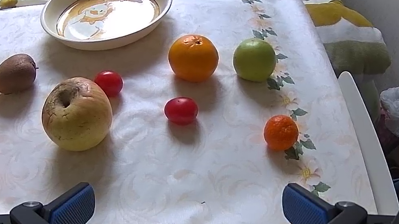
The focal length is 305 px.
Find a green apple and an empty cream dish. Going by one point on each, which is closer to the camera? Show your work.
Green apple: pixel (254, 59), depth ≈ 33.8 cm
Empty cream dish: pixel (47, 20), depth ≈ 39.6 cm
Depths: 33.8 < 39.6
Closer to the camera: green apple
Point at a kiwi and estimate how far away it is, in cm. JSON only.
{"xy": [14, 72], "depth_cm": 32.2}
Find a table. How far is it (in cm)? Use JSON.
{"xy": [223, 181], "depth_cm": 28.1}
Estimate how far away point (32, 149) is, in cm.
29.5
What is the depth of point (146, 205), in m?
0.263
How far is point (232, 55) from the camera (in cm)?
39.2
